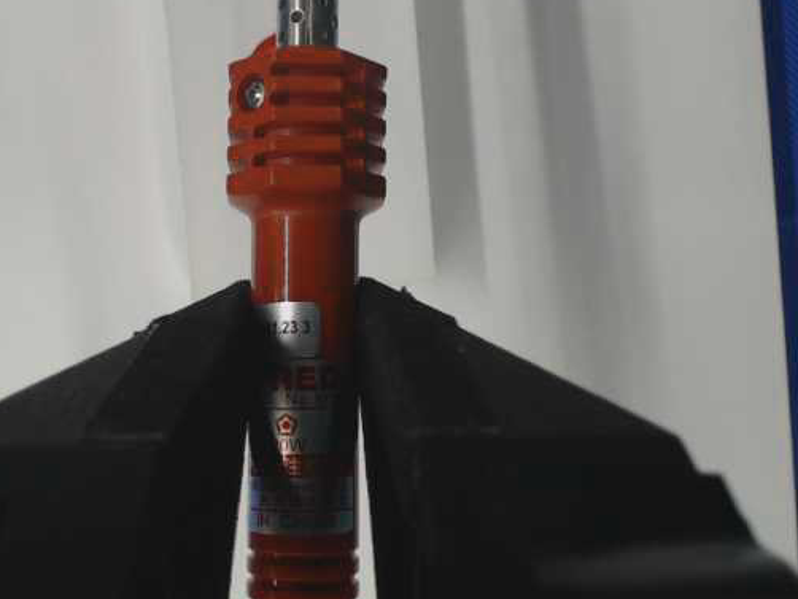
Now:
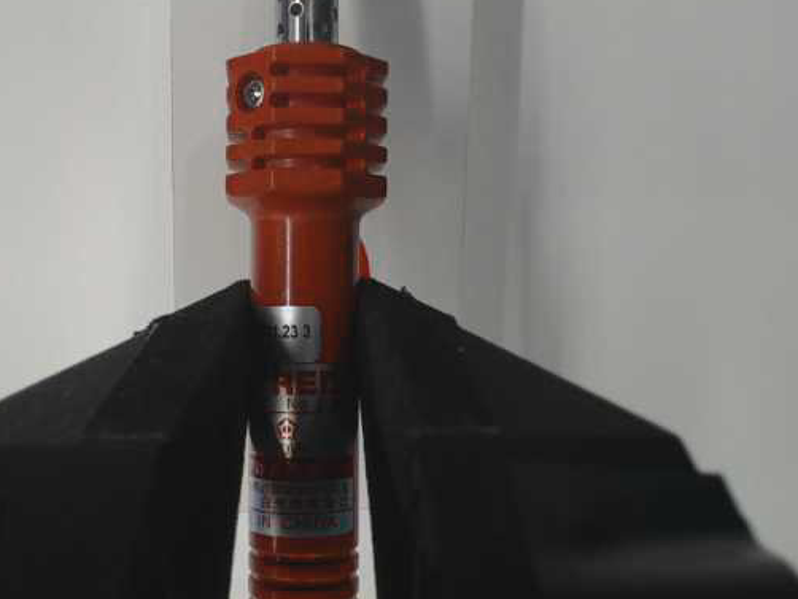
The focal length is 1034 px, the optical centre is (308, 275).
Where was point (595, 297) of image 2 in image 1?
[551, 101]
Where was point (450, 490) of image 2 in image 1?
on the gripper
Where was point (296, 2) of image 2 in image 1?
moved
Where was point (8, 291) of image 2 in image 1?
[42, 141]
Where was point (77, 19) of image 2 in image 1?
out of view
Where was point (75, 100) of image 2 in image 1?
out of view
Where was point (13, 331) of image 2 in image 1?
[48, 176]
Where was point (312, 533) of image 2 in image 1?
moved
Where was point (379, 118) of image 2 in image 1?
on the gripper
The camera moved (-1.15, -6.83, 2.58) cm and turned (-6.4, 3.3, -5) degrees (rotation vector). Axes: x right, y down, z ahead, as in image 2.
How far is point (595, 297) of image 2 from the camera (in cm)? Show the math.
Match in image 1: (551, 101)
Lens distortion: small
With the camera's turn undone = (551, 101) rotated by (6.4, -3.3, 5) degrees = (513, 2)
Shift in y = 2 - 297 = -295 px
Pixels from centre = 2 - 275 = -273 px
Depth = (focal length * move down - pixels from centre * move ahead) / shift = (1034 * (-6.83) - (-273) * 2.58) / (-295) = (-7062.22 - (-704.34)) / (-295) = -6357.88 / (-295) = 21.6 cm
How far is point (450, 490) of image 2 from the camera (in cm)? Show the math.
Match in image 1: it moves with the camera, so can't triangulate
Depth ~ 7.5 cm
